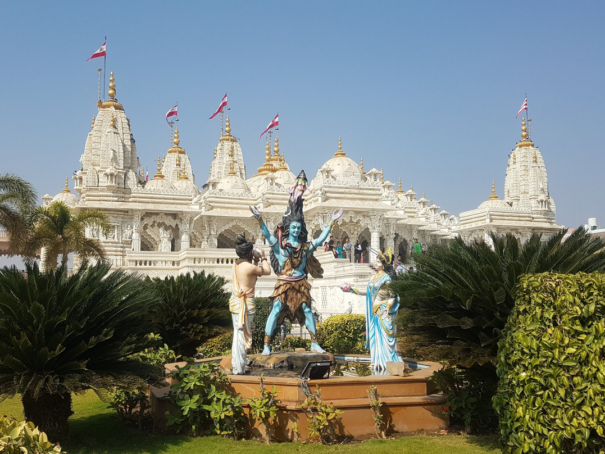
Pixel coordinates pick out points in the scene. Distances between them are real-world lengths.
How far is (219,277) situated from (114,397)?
487 centimetres

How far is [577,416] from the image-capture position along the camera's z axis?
5069 millimetres

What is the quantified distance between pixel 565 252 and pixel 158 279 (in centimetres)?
841

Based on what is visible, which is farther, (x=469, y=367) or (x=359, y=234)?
(x=359, y=234)

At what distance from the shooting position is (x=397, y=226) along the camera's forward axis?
4122 centimetres

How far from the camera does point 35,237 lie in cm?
1988

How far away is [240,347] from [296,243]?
226 cm

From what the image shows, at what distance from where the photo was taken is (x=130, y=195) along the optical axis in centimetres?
3532

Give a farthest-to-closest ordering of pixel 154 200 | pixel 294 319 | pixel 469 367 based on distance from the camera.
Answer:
pixel 154 200 → pixel 294 319 → pixel 469 367

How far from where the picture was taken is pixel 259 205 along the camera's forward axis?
34814 mm

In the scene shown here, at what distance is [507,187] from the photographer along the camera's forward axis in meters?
50.6

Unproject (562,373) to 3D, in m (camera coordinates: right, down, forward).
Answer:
(2.24, 1.27, 5.15)

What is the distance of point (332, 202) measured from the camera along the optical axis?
108 feet

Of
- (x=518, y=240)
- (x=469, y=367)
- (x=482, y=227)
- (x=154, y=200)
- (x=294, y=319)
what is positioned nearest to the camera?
(x=469, y=367)

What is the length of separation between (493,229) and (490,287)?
3636 centimetres

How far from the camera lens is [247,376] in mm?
7938

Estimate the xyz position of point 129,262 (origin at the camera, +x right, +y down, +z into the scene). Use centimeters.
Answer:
(-786, 162, 2708)

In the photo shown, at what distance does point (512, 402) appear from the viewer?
5.58 m

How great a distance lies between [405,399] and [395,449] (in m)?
1.10

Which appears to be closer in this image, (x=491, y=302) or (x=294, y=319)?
(x=491, y=302)

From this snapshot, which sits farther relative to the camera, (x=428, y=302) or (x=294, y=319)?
(x=294, y=319)

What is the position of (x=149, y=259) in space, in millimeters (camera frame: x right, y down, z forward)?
(-7055, 1512, 27441)

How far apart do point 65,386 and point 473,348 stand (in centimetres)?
449
